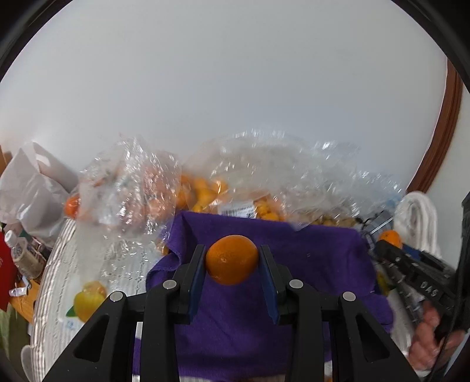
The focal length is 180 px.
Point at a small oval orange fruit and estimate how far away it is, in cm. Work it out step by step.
Pixel: (232, 257)
Edge pixels: (212, 278), (250, 240)
Size in pixels = sqrt((250 - 212)**2 + (278 - 240)**2) = 54 px
Physical size ~ 3.3 cm
Distance from the camera = focal length * physical size / size in pixels = 180 * 3.3 / 54 = 11.0 cm
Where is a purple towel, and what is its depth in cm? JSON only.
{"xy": [232, 340], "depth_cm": 16.3}
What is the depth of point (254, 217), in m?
0.275
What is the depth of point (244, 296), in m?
0.207
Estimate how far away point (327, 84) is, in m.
0.239
